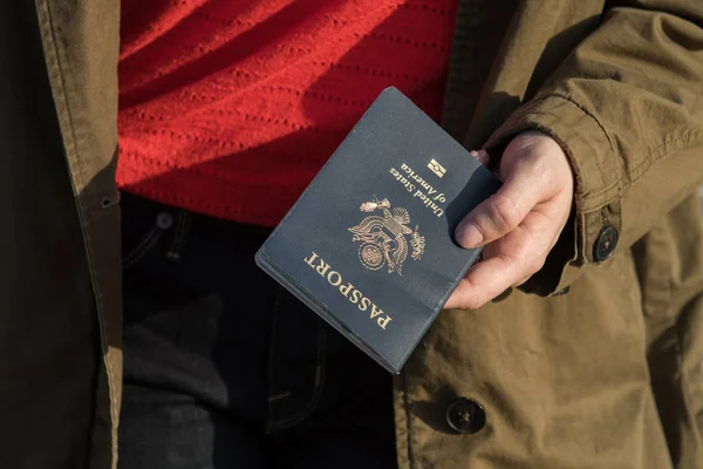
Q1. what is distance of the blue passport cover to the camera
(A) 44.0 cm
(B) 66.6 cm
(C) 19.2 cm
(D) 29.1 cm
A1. (B)

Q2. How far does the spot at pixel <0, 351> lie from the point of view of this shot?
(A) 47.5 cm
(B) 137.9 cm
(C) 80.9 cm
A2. (C)

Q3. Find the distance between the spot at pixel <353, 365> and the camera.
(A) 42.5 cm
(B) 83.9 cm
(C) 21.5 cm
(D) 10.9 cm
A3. (B)

